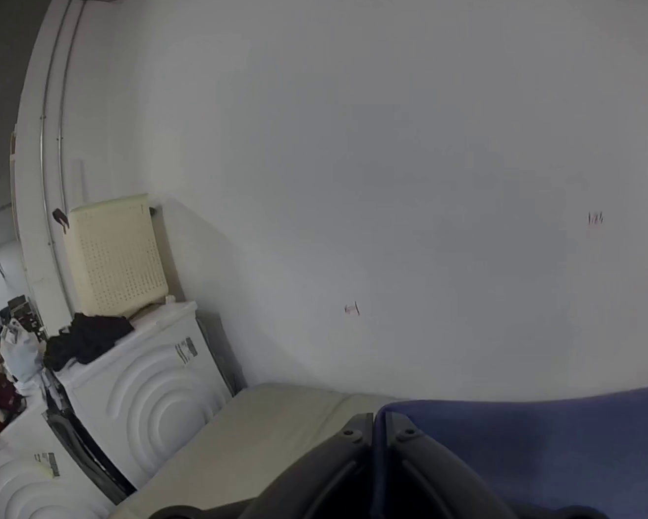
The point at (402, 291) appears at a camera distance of 71.0 centimeters.
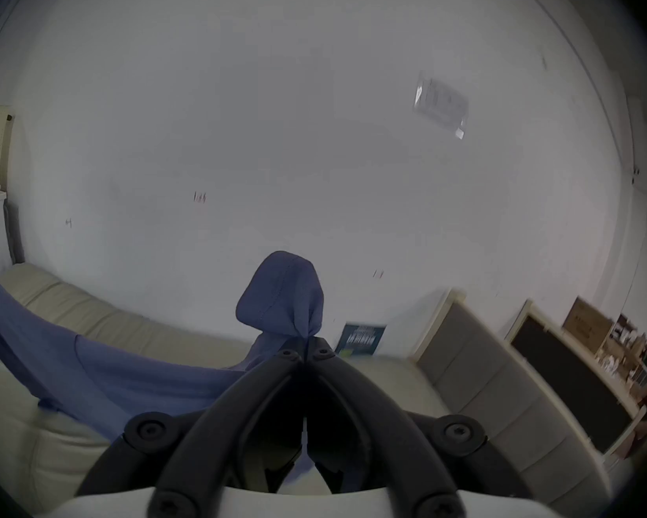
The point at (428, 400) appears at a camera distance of 62.4 centimeters.
